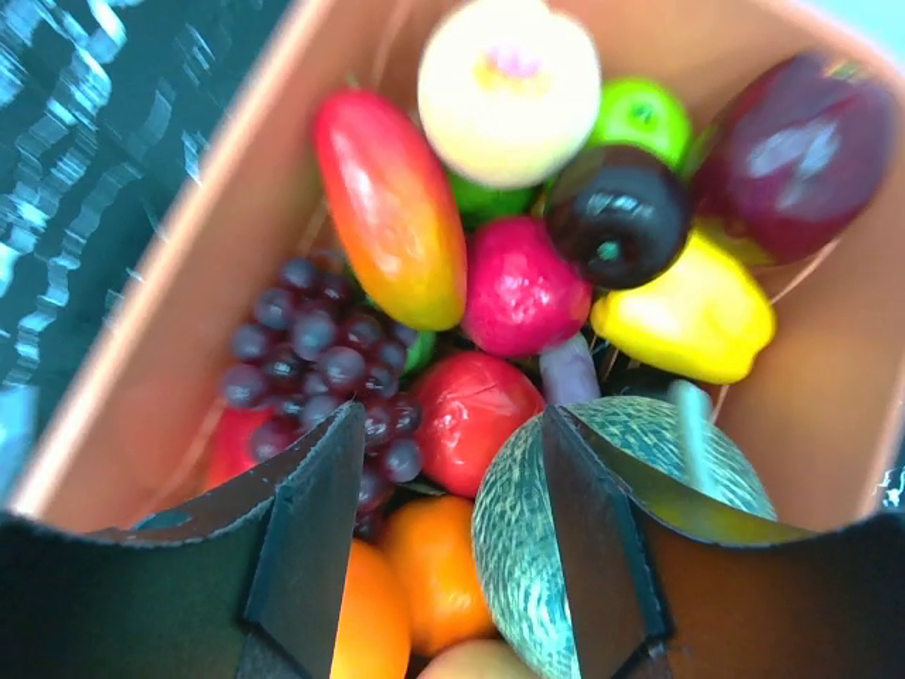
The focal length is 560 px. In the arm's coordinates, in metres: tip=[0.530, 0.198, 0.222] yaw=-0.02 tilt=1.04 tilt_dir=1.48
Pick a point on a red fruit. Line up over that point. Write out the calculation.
Red fruit: pixel (473, 410)
Spot straight below the gripper: (423, 425)
Error right in the picture ≈ 0.025 m
Error up in the picture ≈ 0.007 m
Picture right, in the arm's axes = (cos(yaw), sin(yaw)) = (cos(-0.02), sin(-0.02)) = (1.000, -0.020)
Picture up, in the arm's axes = (-sin(yaw), cos(yaw)) = (0.020, 1.000)
Move = error right * picture right + error up * picture up = 0.025 * (1.000, -0.020) + 0.007 * (0.020, 1.000) = (0.025, 0.007) m
Goal = tip + move = (0.530, 0.198) + (0.025, 0.007) = (0.555, 0.205) m
Length of the move = sqrt(0.025^2 + 0.007^2) = 0.026 m
Lined up already (within 0.02 m)? 0.026 >= 0.02, so no
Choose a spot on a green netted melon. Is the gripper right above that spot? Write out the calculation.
Green netted melon: pixel (516, 552)
Spot straight below the gripper: (423, 425)
Error right in the picture ≈ 0.029 m
Error up in the picture ≈ -0.046 m
Picture right, in the arm's axes = (cos(yaw), sin(yaw)) = (cos(-0.02), sin(-0.02)) = (1.000, -0.020)
Picture up, in the arm's axes = (-sin(yaw), cos(yaw)) = (0.020, 1.000)
Move = error right * picture right + error up * picture up = 0.029 * (1.000, -0.020) + (-0.046) * (0.020, 1.000) = (0.028, -0.047) m
Goal = tip + move = (0.530, 0.198) + (0.028, -0.047) = (0.558, 0.151) m
Length of the move = sqrt(0.028^2 + (-0.047)^2) = 0.055 m
Lined up (within 0.02 m)? 0.055 >= 0.02, so no
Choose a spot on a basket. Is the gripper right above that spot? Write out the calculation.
Basket: pixel (171, 326)
Spot straight below the gripper: (423, 425)
Error right in the picture ≈ -0.097 m
Error up in the picture ≈ 0.035 m
Picture right, in the arm's axes = (cos(yaw), sin(yaw)) = (cos(-0.02), sin(-0.02)) = (1.000, -0.020)
Picture up, in the arm's axes = (-sin(yaw), cos(yaw)) = (0.020, 1.000)
Move = error right * picture right + error up * picture up = -0.097 * (1.000, -0.020) + 0.035 * (0.020, 1.000) = (-0.096, 0.037) m
Goal = tip + move = (0.530, 0.198) + (-0.096, 0.037) = (0.434, 0.235) m
Length of the move = sqrt((-0.096)^2 + 0.037^2) = 0.103 m
Lined up (within 0.02 m)? 0.103 >= 0.02, so no
